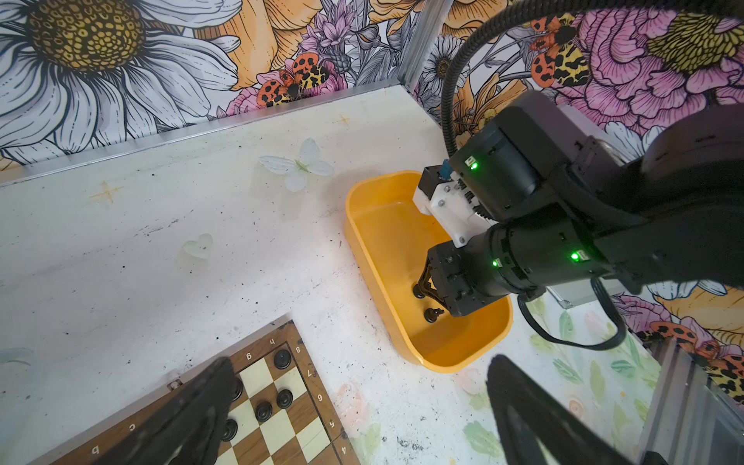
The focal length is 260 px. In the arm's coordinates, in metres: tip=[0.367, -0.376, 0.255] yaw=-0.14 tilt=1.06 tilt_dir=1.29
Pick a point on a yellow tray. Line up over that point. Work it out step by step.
Yellow tray: at (353, 225)
Spot straight below the gripper: (308, 397)
Gap right in the picture ≈ 0.035 m
Gap up in the picture ≈ 0.170 m
Picture right, in the arm's axes = (cos(yaw), sin(yaw)) = (cos(-0.14), sin(-0.14)) = (0.990, -0.140)
Picture up, in the arm's axes = (-sin(yaw), cos(yaw)) = (0.140, 0.990)
Move = gap right × picture right + gap up × picture up = 0.035 × (0.990, -0.140) + 0.170 × (0.140, 0.990) = (0.058, 0.163) m
New position = tip + move = (0.367, -0.376) + (0.058, 0.163) = (0.425, -0.213) m
Distance to move = √(0.058² + 0.163²) = 0.173 m
Already lined up (within 0.02 m)? 0.173 ≥ 0.02, so no
